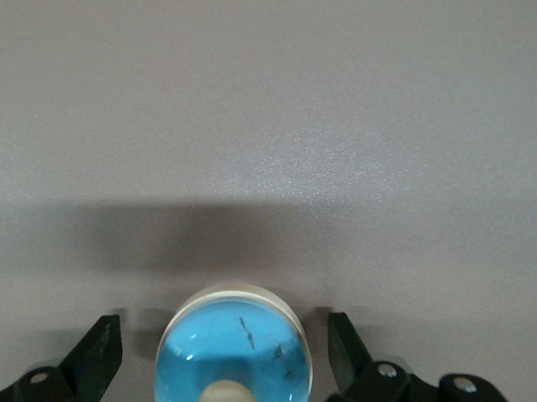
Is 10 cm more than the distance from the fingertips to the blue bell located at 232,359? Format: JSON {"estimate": true}
